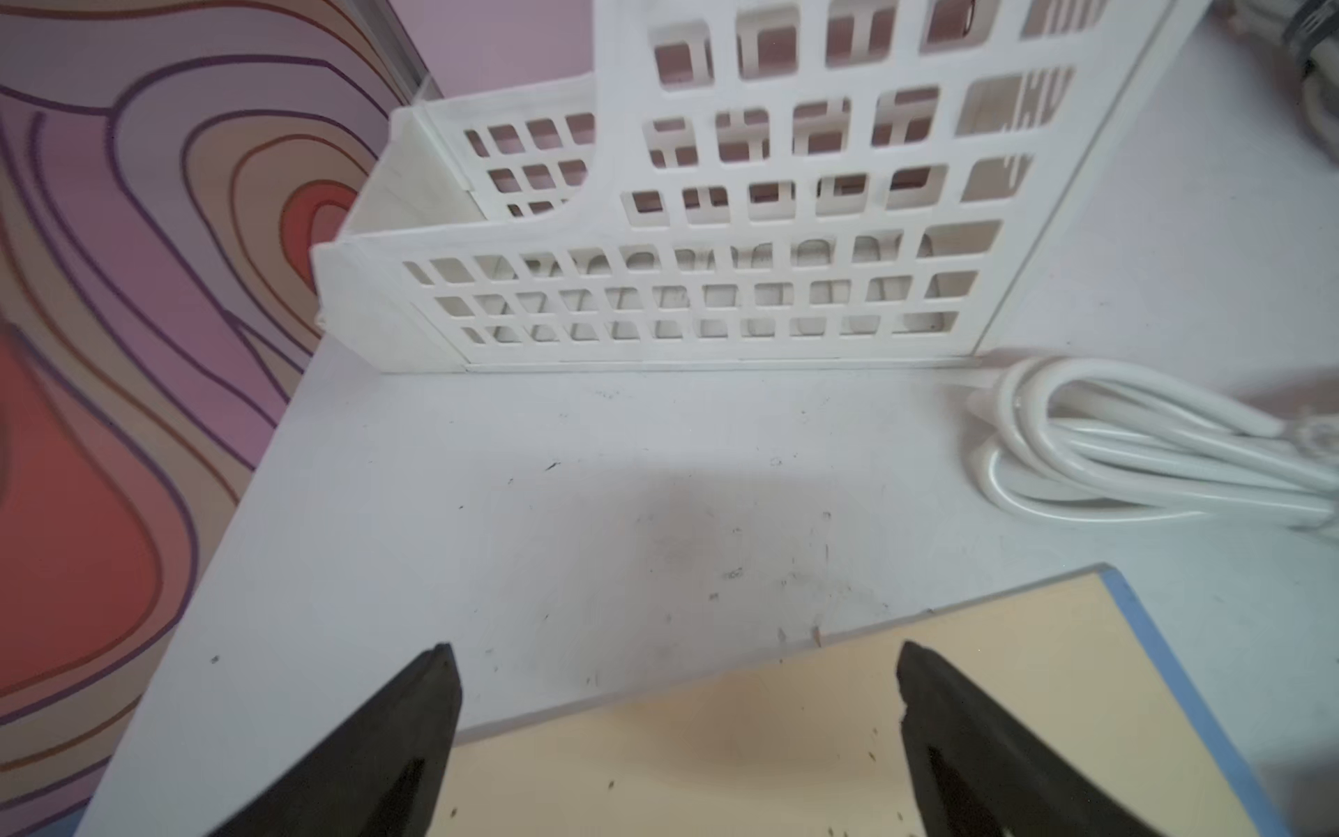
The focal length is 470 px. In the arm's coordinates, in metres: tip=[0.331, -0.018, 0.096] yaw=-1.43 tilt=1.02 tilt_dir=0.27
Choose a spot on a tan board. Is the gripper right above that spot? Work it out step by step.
Tan board: pixel (797, 725)
Going straight down, the gripper lands at: (719, 690)
Offset right in the picture ~ 0.026 m
Offset up in the picture ~ -0.010 m
Picture right, in the arm's axes = (cos(yaw), sin(yaw)) = (cos(-1.43), sin(-1.43)) = (0.140, -0.990)
Picture up, in the arm's axes = (-sin(yaw), cos(yaw)) = (0.990, 0.140)
Move = offset right * picture right + offset up * picture up = 0.026 * (0.140, -0.990) + (-0.010) * (0.990, 0.140) = (-0.006, -0.027) m
Target = tip + move = (0.331, -0.018) + (-0.006, -0.027) = (0.325, -0.045) m
Length of the move = sqrt((-0.006)**2 + (-0.027)**2) = 0.028 m
Lined up (within 0.02 m)? 0.028 >= 0.02, so no
